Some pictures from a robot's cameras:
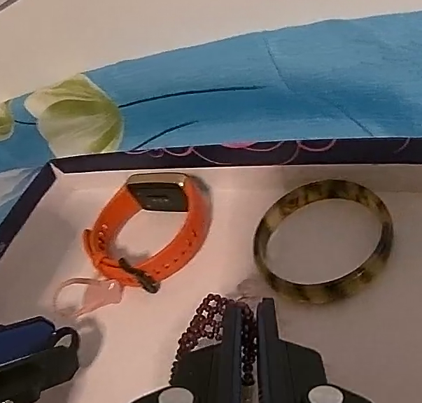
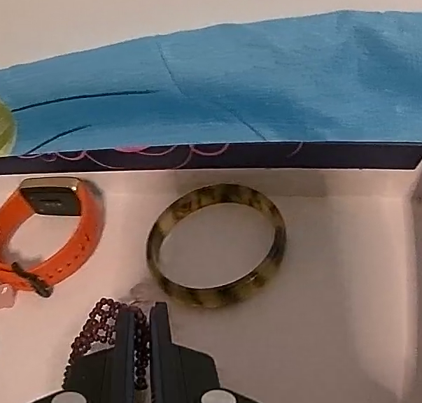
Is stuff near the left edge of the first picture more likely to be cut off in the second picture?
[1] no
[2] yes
2
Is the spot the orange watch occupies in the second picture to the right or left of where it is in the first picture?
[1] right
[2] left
2
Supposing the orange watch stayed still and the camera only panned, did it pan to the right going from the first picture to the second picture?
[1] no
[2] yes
2
